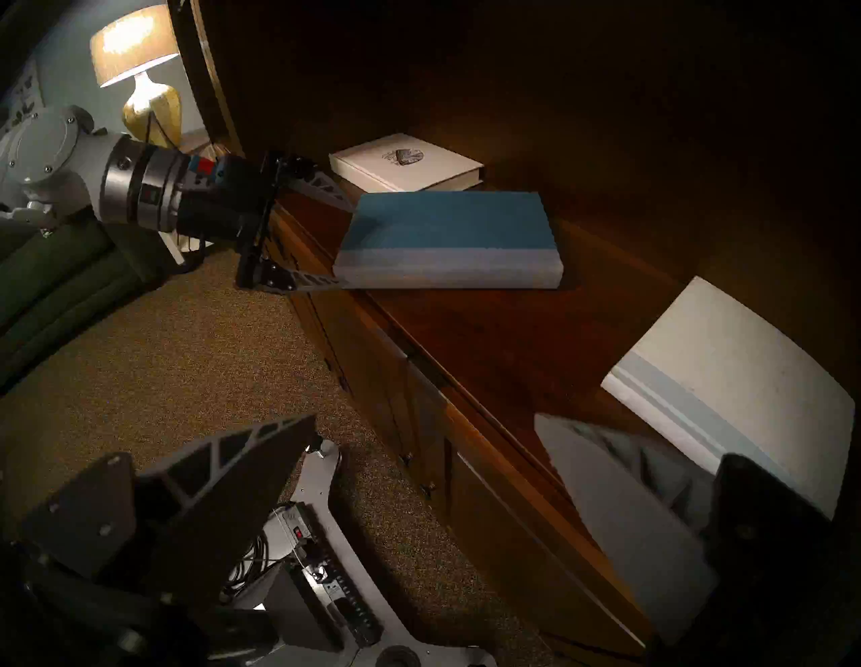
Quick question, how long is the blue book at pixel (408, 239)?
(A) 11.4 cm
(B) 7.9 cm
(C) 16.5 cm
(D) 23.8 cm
D
